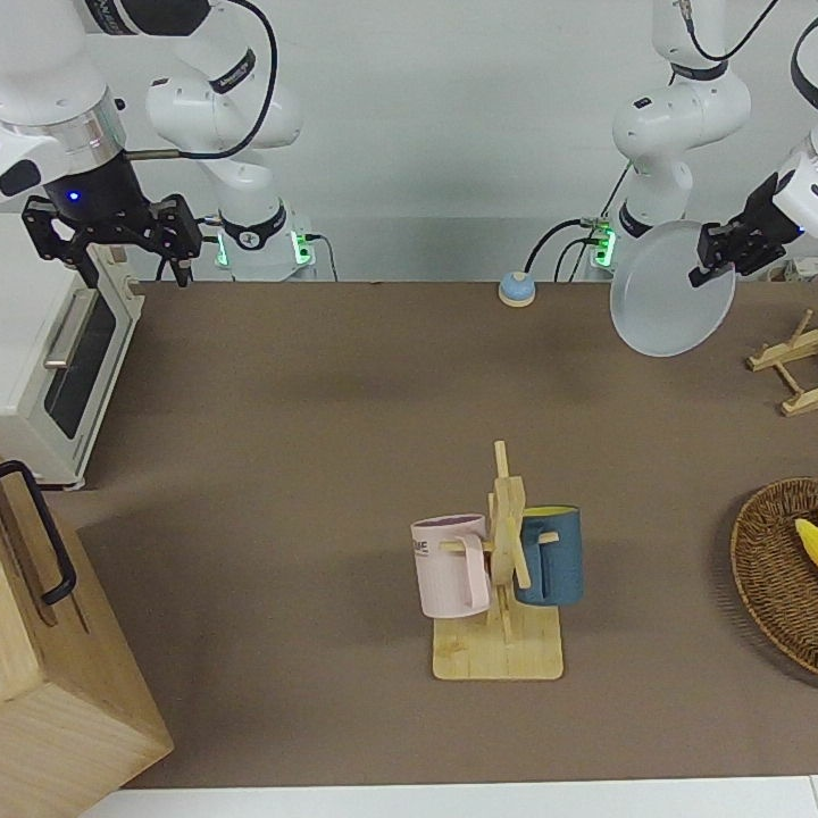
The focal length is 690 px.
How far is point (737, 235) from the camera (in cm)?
82.4
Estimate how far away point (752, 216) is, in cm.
80.4
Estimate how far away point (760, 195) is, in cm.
79.4
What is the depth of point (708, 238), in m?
0.830
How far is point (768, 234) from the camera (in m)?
0.800
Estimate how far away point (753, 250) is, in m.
0.854
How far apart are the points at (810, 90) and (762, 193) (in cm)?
11.3
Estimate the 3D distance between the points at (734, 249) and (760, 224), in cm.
5.6
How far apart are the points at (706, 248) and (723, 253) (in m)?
0.037
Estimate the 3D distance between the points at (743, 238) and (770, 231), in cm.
3.8
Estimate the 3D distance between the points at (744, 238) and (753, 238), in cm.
1.3
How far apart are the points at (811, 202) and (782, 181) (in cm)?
4.4
